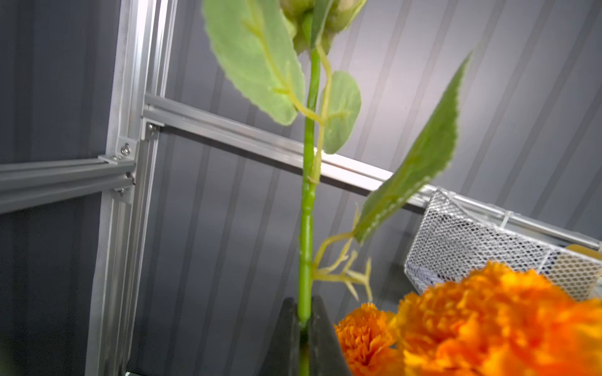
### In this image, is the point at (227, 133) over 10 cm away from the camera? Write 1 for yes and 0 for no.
1

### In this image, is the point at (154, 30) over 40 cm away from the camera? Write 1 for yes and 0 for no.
0

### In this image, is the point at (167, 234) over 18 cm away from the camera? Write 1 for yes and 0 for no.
1

